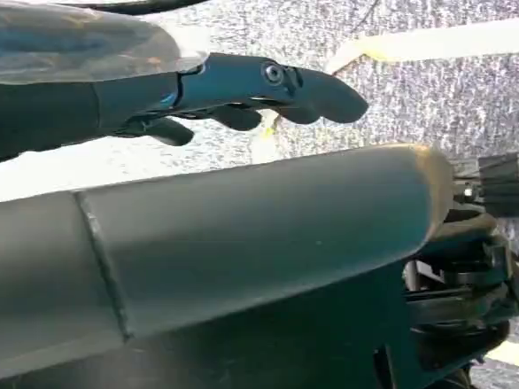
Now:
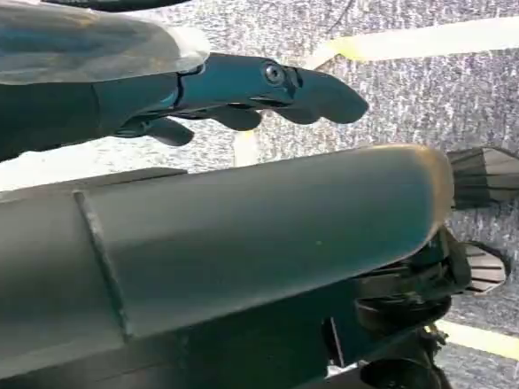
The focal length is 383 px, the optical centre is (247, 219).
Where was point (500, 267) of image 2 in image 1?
out of view
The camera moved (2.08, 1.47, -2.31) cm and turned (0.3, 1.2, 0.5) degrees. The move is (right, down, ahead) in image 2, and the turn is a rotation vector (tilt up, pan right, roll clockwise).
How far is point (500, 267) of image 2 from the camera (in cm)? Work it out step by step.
In image 1: out of view, so can't triangulate
Estimated depth ≈ 69.3 cm
